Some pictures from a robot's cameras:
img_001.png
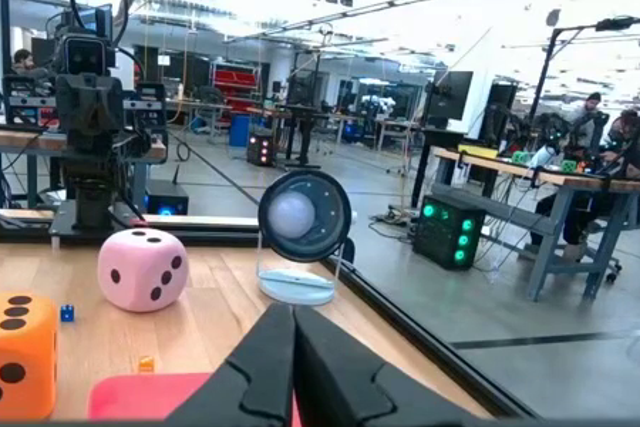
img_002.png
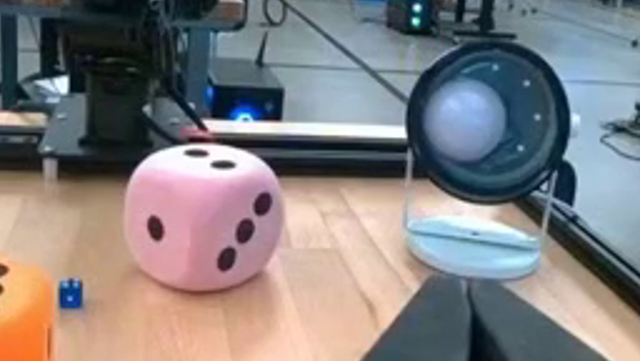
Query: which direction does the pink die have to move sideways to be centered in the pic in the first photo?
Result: right
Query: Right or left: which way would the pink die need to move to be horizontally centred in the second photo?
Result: right
